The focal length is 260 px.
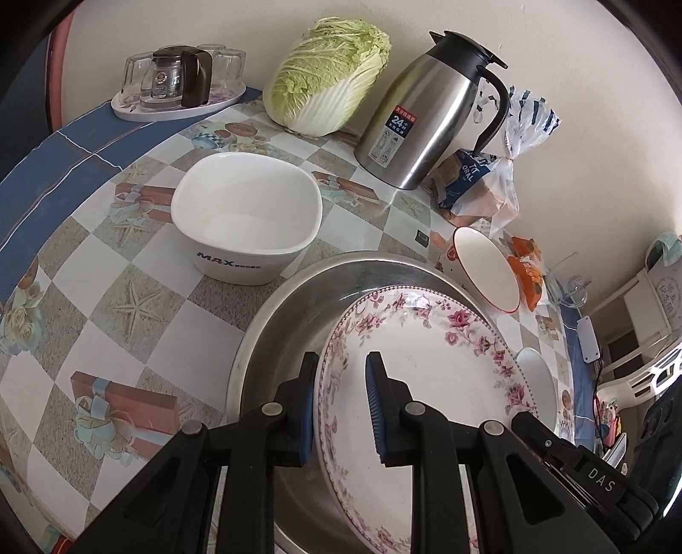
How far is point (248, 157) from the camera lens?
0.192 meters

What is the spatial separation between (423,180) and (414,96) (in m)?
0.181

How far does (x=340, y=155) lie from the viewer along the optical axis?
1.209 feet

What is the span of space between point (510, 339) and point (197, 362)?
0.372 metres

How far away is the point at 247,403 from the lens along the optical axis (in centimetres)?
10.9

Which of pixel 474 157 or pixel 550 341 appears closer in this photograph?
pixel 474 157

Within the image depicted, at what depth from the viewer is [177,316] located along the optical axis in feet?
0.545

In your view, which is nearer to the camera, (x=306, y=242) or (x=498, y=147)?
(x=306, y=242)

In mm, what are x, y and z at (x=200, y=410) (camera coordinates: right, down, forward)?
(-92, 78, 143)

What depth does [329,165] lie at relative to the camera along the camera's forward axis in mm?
340

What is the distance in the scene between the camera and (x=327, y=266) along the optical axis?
0.550 ft

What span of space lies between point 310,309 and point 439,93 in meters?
0.334

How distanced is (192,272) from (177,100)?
332 mm

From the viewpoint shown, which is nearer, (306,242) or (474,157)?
(306,242)

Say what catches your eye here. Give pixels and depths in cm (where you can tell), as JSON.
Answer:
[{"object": "steel basin", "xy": [290, 315], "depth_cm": 14.3}, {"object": "floral plate", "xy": [425, 384], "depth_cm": 16.0}, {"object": "tabletop", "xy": [107, 298]}]

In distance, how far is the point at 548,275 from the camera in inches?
17.97

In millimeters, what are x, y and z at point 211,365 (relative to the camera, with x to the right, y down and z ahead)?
(-89, 50, 161)

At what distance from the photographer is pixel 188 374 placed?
15.1cm
